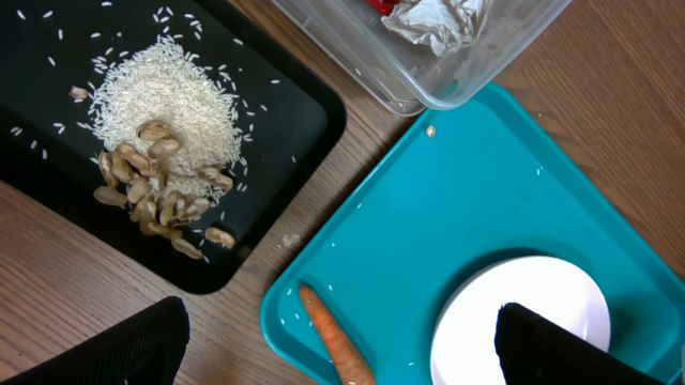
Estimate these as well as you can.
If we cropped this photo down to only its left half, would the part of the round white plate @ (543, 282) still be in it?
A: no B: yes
A
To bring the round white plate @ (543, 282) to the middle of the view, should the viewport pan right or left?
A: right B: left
A
